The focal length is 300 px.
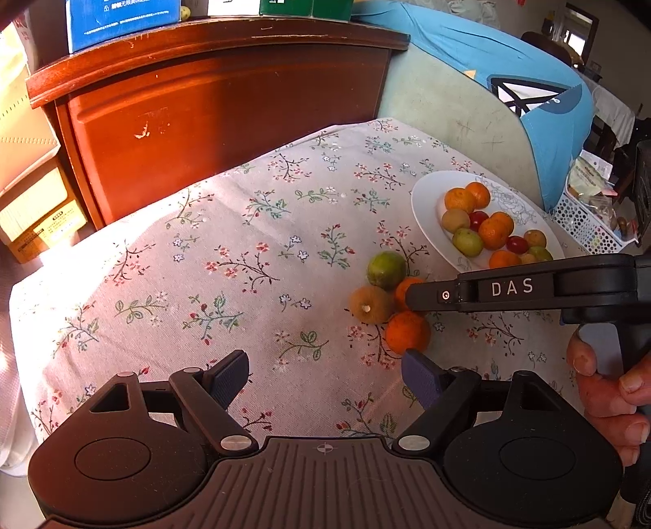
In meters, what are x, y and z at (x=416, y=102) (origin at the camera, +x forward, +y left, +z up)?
(0.411, -0.144, 0.286)

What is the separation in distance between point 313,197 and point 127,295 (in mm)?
199

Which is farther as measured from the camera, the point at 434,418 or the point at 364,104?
the point at 364,104

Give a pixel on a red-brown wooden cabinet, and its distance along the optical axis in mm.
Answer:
(211,118), 264 mm

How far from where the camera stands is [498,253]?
24.3cm

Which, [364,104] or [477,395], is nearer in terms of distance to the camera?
[477,395]

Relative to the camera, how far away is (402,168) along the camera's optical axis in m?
0.35

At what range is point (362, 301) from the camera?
203mm

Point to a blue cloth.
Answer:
(509,65)

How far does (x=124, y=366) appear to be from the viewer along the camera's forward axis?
16.3 cm

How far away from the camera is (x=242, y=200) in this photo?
281mm

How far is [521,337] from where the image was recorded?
22.4 centimetres

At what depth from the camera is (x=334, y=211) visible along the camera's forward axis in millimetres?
290

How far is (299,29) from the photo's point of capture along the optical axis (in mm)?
232

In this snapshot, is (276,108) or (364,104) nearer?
(276,108)

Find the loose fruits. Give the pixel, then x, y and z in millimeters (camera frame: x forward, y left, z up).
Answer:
(386, 300), at (204, -41, -13)

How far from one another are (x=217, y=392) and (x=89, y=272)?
0.20m

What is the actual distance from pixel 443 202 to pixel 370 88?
0.23 m

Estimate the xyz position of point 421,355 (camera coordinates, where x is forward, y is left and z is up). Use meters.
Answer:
(0.130, -0.043, -0.033)

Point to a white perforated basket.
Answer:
(586,223)

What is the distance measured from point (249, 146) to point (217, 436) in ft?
1.10
